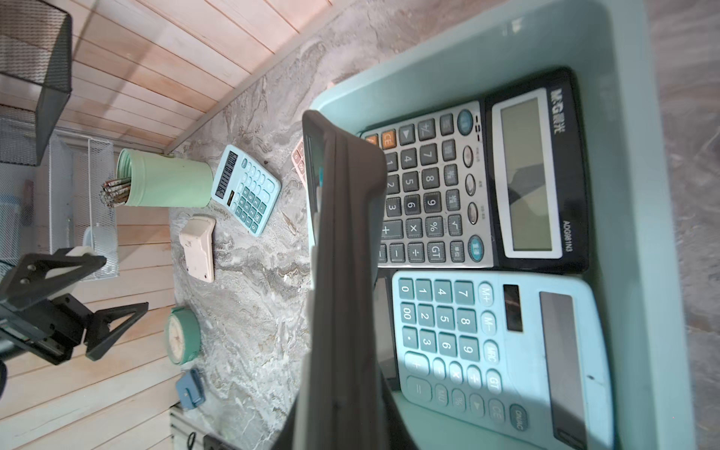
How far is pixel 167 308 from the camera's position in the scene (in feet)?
2.53

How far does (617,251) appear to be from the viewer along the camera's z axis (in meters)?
0.14

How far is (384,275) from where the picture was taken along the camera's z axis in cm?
25.9

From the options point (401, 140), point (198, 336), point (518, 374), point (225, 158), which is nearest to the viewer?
point (518, 374)

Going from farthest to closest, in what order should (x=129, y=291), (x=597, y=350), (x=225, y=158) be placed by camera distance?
(x=129, y=291)
(x=225, y=158)
(x=597, y=350)

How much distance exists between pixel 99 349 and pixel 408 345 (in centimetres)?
39.8

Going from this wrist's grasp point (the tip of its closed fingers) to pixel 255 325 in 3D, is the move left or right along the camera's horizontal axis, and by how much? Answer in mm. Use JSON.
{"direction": "left", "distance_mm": 186}

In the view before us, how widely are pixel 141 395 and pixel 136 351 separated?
11.0 cm

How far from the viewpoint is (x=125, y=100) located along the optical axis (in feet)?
1.88

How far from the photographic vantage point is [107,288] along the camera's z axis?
2.215ft

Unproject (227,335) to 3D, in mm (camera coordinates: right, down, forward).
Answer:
(-271, 243, 579)

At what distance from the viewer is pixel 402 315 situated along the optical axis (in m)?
0.24

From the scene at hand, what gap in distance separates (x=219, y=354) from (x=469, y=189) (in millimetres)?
640

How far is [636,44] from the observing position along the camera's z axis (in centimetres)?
11.8

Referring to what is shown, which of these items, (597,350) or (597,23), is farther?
(597,350)

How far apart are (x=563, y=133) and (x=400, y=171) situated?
12.4 cm

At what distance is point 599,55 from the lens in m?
0.14

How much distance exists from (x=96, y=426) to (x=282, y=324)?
0.59 m

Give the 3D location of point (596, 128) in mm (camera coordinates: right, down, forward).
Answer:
(152, -53, 152)

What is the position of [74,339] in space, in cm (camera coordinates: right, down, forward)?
(-35.1, 14.3, 32.6)

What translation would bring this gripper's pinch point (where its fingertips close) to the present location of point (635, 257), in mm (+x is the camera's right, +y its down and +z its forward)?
(142, -34, 28)

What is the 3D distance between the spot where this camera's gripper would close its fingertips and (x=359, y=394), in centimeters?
5.1

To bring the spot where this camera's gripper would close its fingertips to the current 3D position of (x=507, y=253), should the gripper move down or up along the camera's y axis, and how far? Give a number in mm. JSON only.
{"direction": "up", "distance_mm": 27}

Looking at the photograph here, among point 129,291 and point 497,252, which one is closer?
point 497,252

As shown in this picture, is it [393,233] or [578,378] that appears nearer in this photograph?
[578,378]

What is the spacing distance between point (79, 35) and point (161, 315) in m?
0.66

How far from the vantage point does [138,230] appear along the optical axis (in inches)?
29.41
